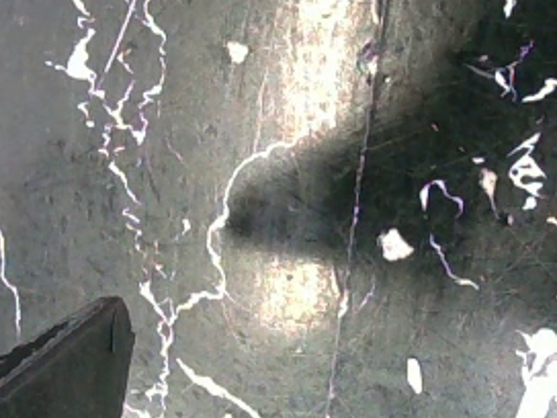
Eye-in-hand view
point (x=216, y=101) observed depth: 0.163 m
more distant: point (x=35, y=351) or point (x=474, y=285): point (x=474, y=285)
point (x=68, y=234) depth from viewpoint: 0.189 m
